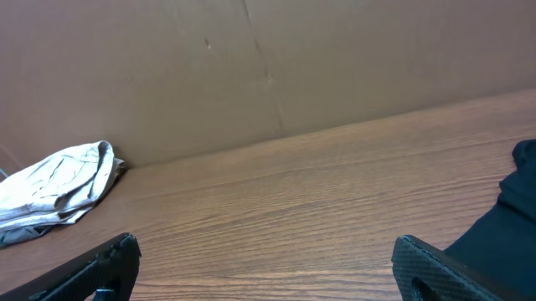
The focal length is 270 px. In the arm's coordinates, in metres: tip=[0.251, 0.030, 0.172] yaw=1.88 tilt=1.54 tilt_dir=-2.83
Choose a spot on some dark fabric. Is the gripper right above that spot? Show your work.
Dark fabric: pixel (494, 247)
Spot straight below the gripper: below the picture
Offset right in the picture ≈ 0.177 m
Offset up in the picture ≈ 0.123 m
Picture right, in the arm's axes = (cos(yaw), sin(yaw)) = (cos(1.88), sin(1.88)) = (-0.304, 0.953)
Picture up, in the arm's axes = (-sin(yaw), cos(yaw)) = (-0.953, -0.304)
Move = offset right · picture right + offset up · picture up = 0.177 · (-0.304, 0.953) + 0.123 · (-0.953, -0.304) = (-0.171, 0.131) m
Goal = tip + move = (0.251, 0.030) + (-0.171, 0.131) = (0.080, 0.161) m
Distance to move = √((-0.171)² + 0.131²) = 0.215 m
Lined up (within 0.02 m)? 0.215 ≥ 0.02, so no
